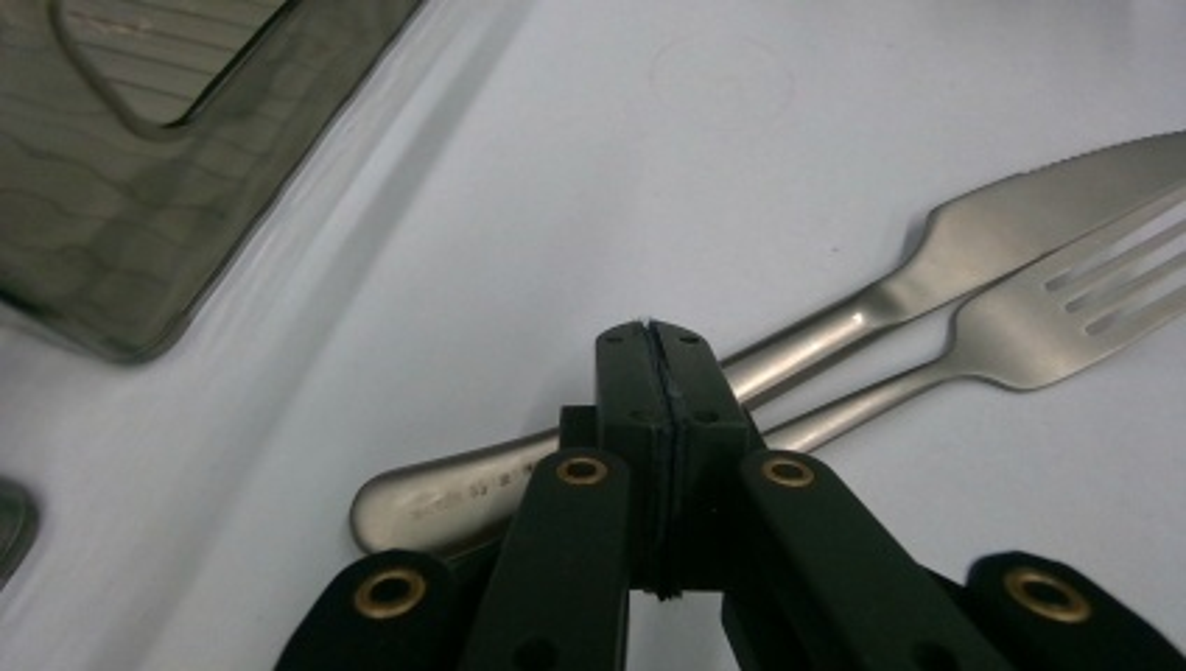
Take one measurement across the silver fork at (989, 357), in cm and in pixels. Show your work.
Actual span ≈ 1.8 cm
Edges: (963, 309), (1006, 388)
Span in the image = sqrt((1006 - 963)^2 + (388 - 309)^2) = 90 px
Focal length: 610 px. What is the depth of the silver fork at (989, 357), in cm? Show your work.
Distance = focal length * actual span / span in the image = 610 * 1.8 / 90 = 12.2 cm
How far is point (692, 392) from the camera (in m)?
0.08
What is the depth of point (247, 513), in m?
0.12
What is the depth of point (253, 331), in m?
0.13
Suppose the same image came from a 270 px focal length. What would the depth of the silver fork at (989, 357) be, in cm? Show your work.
Distance = focal length * actual span / span in the image = 270 * 1.8 / 90 = 5.4 cm
